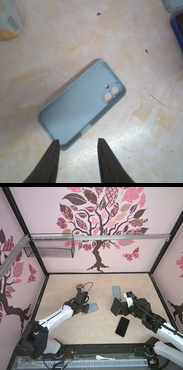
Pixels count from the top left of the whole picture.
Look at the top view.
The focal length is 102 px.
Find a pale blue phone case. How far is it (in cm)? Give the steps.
Location: (80, 109)
Edges: (47, 134), (113, 72)
Apparent size = sqrt((113 - 47)**2 + (134 - 72)**2) = 91 px
Actual size ~ 15.3 cm
Distance = focal length * actual size / apparent size = 102 * 15.3 / 91 = 17.1 cm
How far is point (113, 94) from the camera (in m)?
0.185
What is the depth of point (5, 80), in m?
0.172
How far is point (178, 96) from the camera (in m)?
0.197
